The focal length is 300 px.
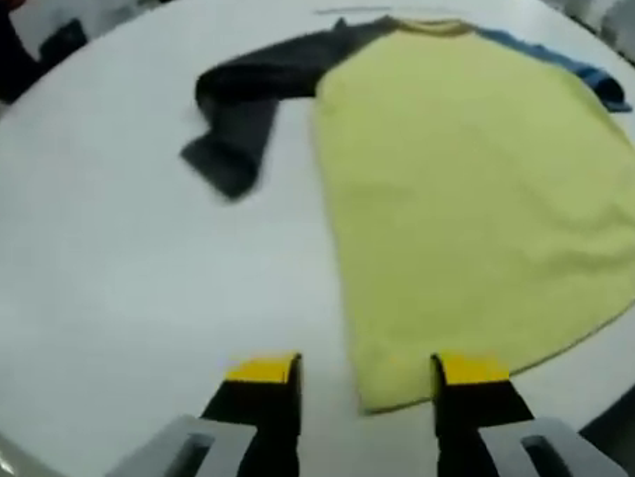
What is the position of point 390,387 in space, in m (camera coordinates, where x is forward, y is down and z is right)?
(0.131, 0.074, 0.034)

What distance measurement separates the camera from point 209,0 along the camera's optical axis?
573 mm

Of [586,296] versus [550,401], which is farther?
[586,296]

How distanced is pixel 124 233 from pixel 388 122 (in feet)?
0.76

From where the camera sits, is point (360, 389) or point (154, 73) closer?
point (360, 389)

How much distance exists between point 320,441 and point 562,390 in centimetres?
13.7

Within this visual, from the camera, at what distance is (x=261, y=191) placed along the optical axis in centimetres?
20.2

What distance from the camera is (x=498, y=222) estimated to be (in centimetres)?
16.5

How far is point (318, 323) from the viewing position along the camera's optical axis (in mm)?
153

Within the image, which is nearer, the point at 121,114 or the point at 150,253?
the point at 150,253

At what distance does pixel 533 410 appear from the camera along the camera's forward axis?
109 mm

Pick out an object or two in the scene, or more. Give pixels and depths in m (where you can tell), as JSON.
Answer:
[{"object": "white table", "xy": [100, 265]}, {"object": "yellow shirt", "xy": [478, 195], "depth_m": 0.177}]

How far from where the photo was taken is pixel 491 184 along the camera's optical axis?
7.06 inches

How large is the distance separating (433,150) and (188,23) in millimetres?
609

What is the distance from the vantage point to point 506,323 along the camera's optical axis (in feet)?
0.44

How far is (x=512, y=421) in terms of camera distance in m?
0.06

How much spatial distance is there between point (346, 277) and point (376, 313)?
0.086 feet

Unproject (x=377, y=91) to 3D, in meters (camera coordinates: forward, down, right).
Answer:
(0.240, -0.131, 0.051)
